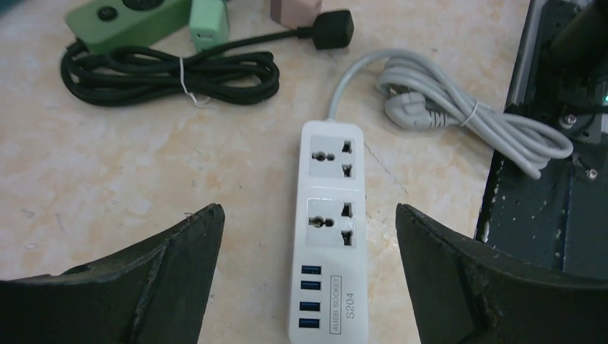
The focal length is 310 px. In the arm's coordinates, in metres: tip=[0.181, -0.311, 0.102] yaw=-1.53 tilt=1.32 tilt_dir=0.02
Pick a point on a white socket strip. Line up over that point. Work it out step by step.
White socket strip: pixel (331, 236)
Spot straight below the gripper: (303, 241)
Gap right in the image ≈ 0.019 m
Gap up in the image ≈ 0.003 m
Image right, in the arm's axes = (cos(yaw), sin(yaw)) = (cos(-1.53), sin(-1.53)) = (0.041, -0.999)
Image up, in the arm's axes = (-sin(yaw), cos(yaw)) = (0.999, 0.041)
Move = gap right × image right + gap up × image up = 0.019 × (0.041, -0.999) + 0.003 × (0.999, 0.041) = (0.004, -0.019) m
Goal = tip + move = (0.181, -0.311) + (0.004, -0.019) = (0.185, -0.330) m
Distance to move = √(0.004² + (-0.019)²) = 0.019 m
Lined up already (within 0.02 m)? 0.019 < 0.02, so yes
